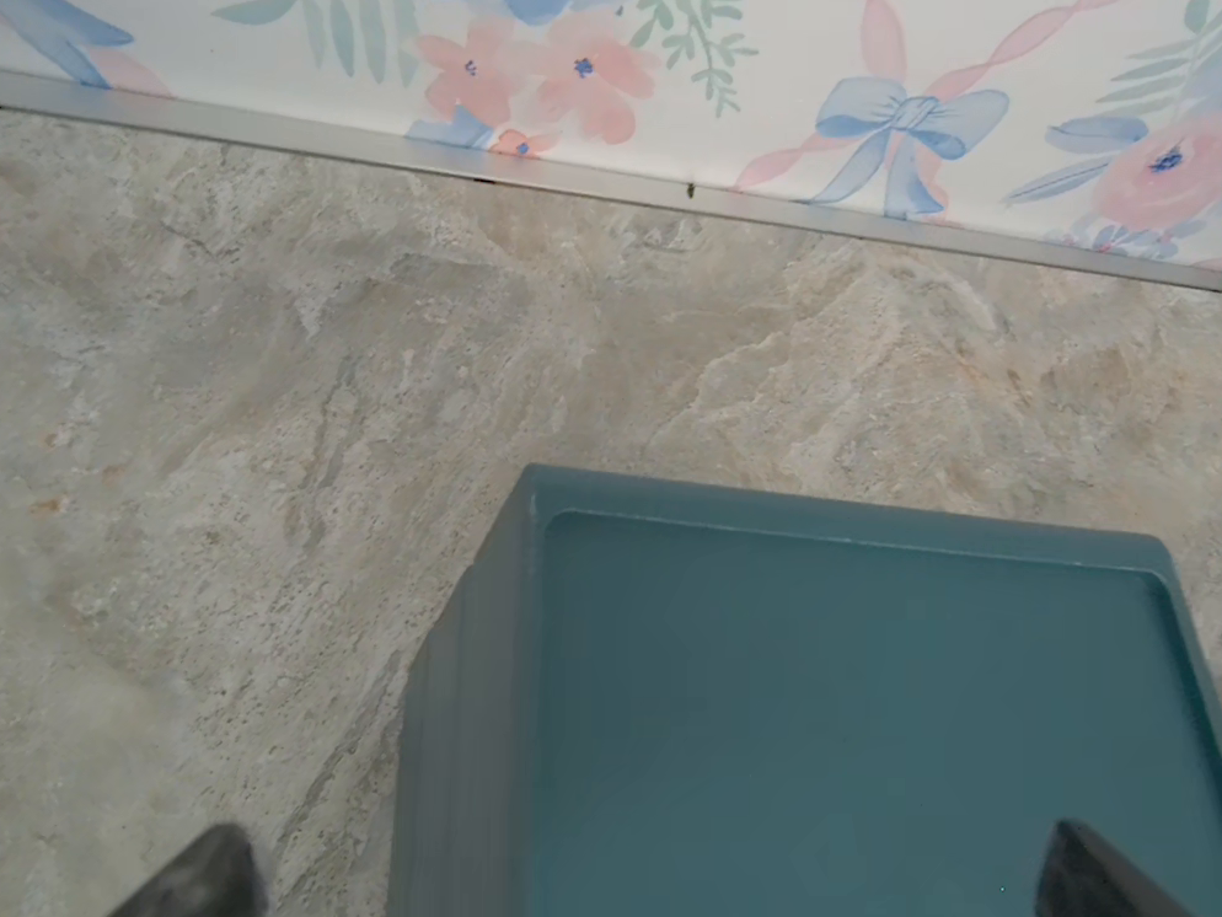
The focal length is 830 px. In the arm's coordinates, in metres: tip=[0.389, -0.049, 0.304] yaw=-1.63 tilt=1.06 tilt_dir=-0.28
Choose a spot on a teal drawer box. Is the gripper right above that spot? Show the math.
Teal drawer box: pixel (764, 724)
Spot straight below the gripper: (519, 881)
Gap right in the picture ≈ 0.051 m
Gap up in the picture ≈ 0.029 m
Picture right, in the arm's axes = (cos(yaw), sin(yaw)) = (cos(-1.63), sin(-1.63)) = (-0.059, -0.998)
Picture up, in the arm's axes = (-sin(yaw), cos(yaw)) = (0.998, -0.059)
Move = gap right × picture right + gap up × picture up = 0.051 × (-0.059, -0.998) + 0.029 × (0.998, -0.059) = (0.026, -0.053) m
Goal = tip + move = (0.389, -0.049) + (0.026, -0.053) = (0.415, -0.102) m
Distance to move = √(0.026² + (-0.053)²) = 0.059 m
Lined up (within 0.02 m)? 0.059 ≥ 0.02, so no
